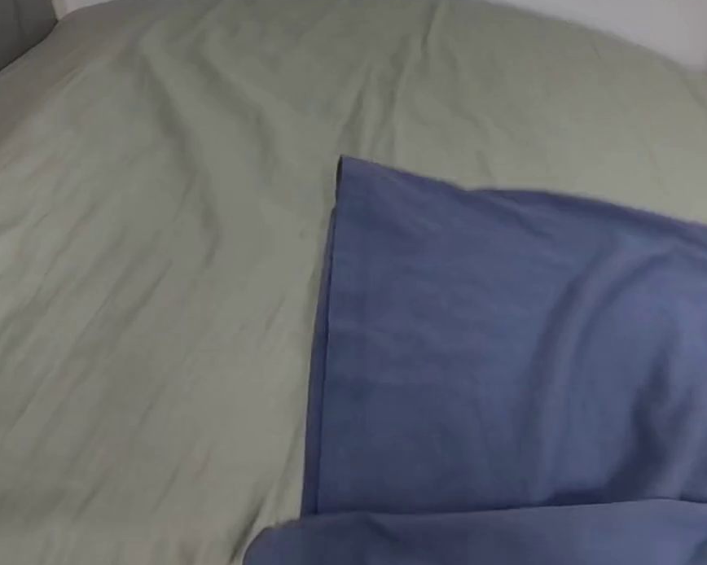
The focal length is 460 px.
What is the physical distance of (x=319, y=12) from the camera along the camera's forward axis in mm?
615

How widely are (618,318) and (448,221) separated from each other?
0.127 metres

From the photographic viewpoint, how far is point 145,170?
0.329 meters

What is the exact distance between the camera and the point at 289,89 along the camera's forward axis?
1.395 feet

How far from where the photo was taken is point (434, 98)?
432 mm

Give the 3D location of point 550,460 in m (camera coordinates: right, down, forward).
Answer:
(0.097, 0.082, 0.200)

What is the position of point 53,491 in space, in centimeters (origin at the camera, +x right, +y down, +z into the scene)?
(-14.0, 8.9, 16.8)

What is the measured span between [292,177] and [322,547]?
0.803ft

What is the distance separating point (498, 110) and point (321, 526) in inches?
16.09

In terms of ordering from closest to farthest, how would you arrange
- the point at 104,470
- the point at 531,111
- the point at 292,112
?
1. the point at 104,470
2. the point at 292,112
3. the point at 531,111

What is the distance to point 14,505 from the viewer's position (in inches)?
6.29

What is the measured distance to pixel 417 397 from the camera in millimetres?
216

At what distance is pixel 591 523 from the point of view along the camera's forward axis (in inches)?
6.98

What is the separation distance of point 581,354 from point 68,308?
0.981 feet

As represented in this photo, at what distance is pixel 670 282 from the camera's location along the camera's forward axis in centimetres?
29.9

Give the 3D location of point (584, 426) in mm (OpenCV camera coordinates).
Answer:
(122, 70, 214)

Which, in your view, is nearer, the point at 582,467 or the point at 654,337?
the point at 582,467

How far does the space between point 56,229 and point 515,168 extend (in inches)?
13.69

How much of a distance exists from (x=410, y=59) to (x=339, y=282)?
14.26 inches

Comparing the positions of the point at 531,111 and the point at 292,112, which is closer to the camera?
the point at 292,112

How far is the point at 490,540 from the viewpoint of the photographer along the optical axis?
170mm

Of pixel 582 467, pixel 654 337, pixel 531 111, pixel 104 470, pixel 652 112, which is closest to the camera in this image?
pixel 104 470
